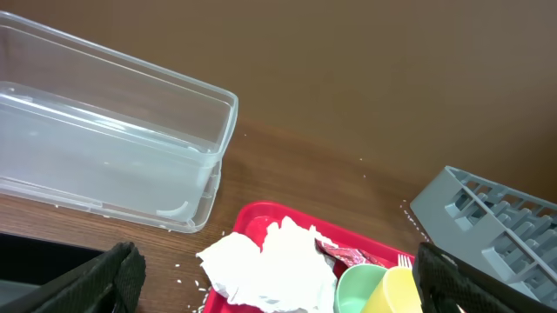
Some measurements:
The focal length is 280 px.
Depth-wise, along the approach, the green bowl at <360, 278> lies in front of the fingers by 5.5 inches.
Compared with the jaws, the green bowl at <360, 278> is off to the right.
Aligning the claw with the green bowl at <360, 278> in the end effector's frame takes 3.4 inches right and 6.9 inches down.
